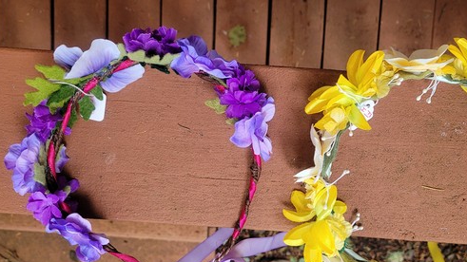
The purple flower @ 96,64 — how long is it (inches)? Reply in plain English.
It measures roughly 2.9 inches.
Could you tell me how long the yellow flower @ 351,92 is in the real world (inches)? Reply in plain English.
Around 3.2 inches, longest side.
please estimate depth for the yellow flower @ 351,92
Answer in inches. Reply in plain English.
Roughly 27.5 inches.
